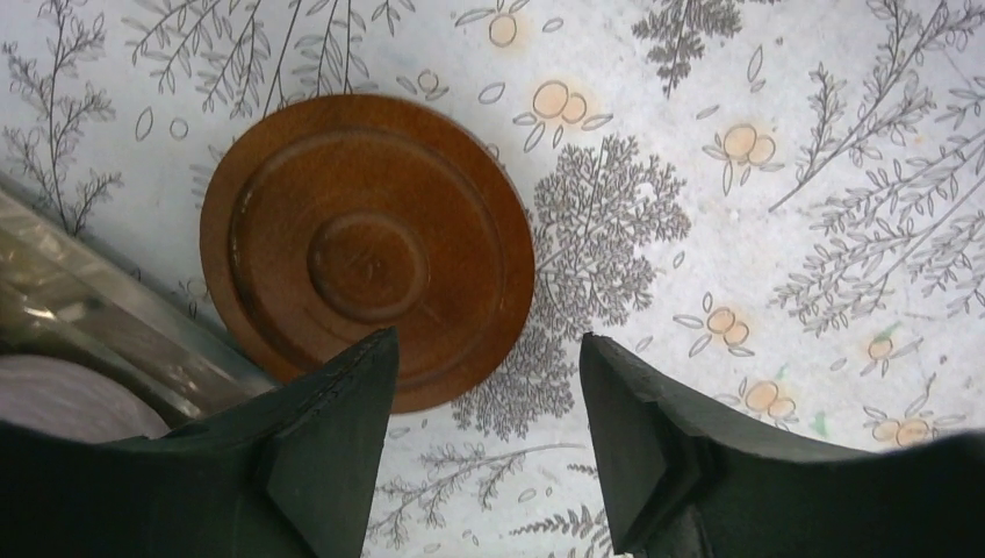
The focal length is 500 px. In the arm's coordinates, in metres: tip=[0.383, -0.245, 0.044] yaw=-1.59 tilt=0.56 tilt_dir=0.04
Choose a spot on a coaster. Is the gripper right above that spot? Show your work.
Coaster: pixel (367, 229)
Going straight down, the gripper lands at: (491, 317)
Gap right in the image ≈ -0.041 m
Gap up in the image ≈ 0.031 m
Image right, in the arm's axes = (cos(yaw), sin(yaw)) = (cos(-1.59), sin(-1.59)) = (-0.019, -1.000)
Image up, in the arm's axes = (-sin(yaw), cos(yaw)) = (1.000, -0.019)
Move = gap right * image right + gap up * image up = -0.041 * (-0.019, -1.000) + 0.031 * (1.000, -0.019) = (0.032, 0.040) m
Target = tip + move = (0.383, -0.245) + (0.032, 0.040) = (0.415, -0.205) m
Distance to move = sqrt(0.032^2 + 0.040^2) = 0.051 m
Lined up (within 0.02 m)? 0.051 >= 0.02, so no
